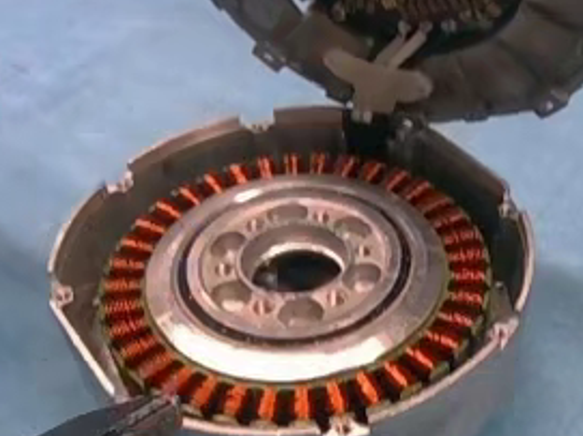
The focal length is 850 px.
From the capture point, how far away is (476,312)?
16.3 cm

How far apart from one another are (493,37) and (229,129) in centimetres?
6.5

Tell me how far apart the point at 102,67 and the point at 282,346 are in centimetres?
16.0

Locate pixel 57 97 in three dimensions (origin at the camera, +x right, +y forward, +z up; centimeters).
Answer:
(-7.2, 28.1, 3.7)

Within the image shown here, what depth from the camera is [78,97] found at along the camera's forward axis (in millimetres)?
280

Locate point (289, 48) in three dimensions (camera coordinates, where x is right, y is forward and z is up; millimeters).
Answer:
(0, 198, 37)

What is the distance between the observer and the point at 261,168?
202 mm

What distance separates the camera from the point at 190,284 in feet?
0.574

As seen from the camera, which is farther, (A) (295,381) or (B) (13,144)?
(B) (13,144)

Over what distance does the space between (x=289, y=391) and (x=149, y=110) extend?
0.140 metres

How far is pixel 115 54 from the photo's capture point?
0.297 meters

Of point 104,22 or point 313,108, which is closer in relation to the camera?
point 313,108

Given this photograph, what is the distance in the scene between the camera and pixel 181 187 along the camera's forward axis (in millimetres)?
202

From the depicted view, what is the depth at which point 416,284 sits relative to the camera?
6.65 inches

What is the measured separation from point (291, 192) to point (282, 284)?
22 millimetres

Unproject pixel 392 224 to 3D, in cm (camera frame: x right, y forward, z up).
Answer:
(2.2, 18.3, -0.2)

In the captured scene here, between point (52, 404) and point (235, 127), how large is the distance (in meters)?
0.075

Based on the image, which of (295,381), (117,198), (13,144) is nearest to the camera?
(295,381)

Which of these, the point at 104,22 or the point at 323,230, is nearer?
the point at 323,230

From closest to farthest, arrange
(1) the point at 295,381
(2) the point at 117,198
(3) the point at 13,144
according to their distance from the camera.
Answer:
(1) the point at 295,381, (2) the point at 117,198, (3) the point at 13,144

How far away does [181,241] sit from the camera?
186 millimetres

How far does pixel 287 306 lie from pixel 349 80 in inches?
2.20

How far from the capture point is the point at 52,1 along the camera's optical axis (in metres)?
0.328
